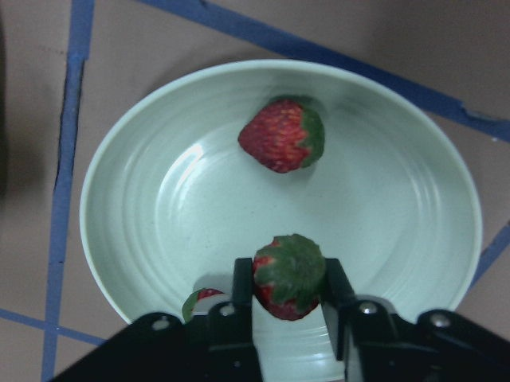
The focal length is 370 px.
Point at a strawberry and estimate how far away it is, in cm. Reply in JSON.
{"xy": [289, 277], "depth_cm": 13.0}
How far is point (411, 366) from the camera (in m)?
0.080
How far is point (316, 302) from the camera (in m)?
0.136
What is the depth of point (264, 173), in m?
0.189
